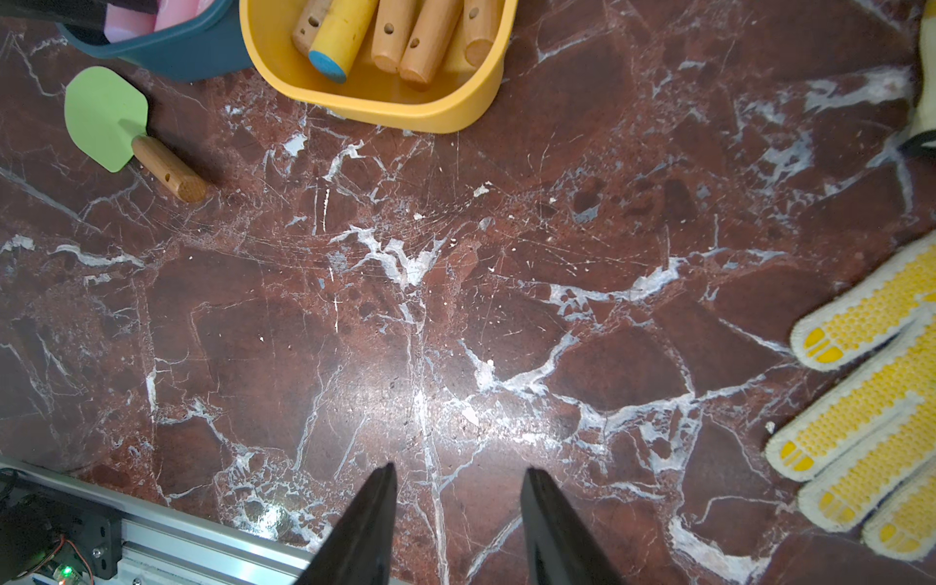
Input: Sliding the green shovel at x=105, y=106 straight sideways in the image until it meets the yellow glove at x=843, y=441, which direction would it travel: right or left? Return JSON.
Output: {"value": "right"}
Input: If you subtract the horizontal image position of the yellow glove at x=843, y=441 from that of the green shovel at x=105, y=106, measured from the left edge, is the result positive? Return JSON.
Output: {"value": "no"}
